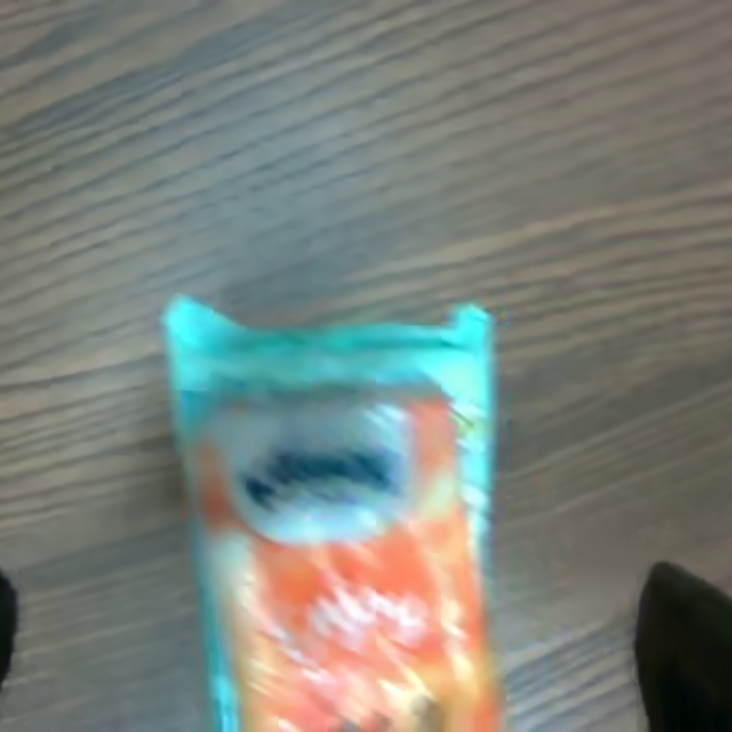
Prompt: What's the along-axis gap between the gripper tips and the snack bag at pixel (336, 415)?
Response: Roughly 3.8 cm.

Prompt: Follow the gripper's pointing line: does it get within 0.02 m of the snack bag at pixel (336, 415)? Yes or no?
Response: Yes.

